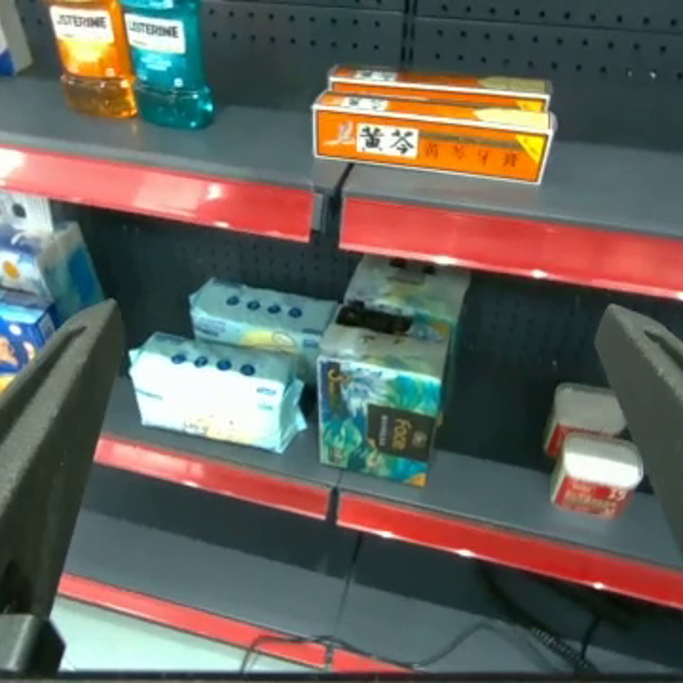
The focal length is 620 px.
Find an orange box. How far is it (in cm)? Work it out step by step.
Position in the image: (414, 133)
Edges: (314, 121), (549, 148)
Size in the image = √((549 − 314)² + (148 − 121)²) = 237 px
Real size ≈ 18.5 cm
Distance from the camera = focal length × real size / size in the image = 620 × 18.5 / 237 = 48.4 cm
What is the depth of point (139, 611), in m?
0.992
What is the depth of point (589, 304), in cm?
79.9
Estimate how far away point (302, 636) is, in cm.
94.6
